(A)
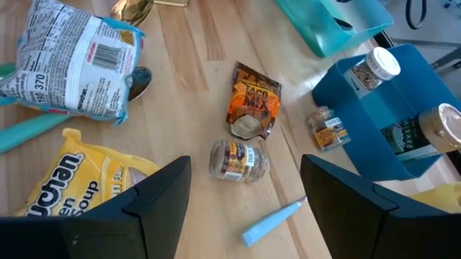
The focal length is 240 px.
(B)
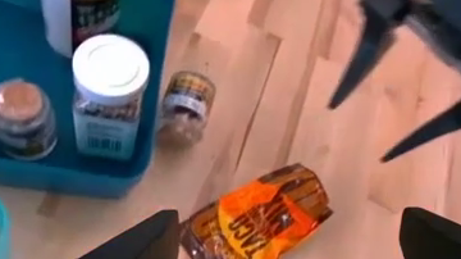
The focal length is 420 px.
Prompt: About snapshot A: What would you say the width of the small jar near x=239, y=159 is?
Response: ~3.9 cm.

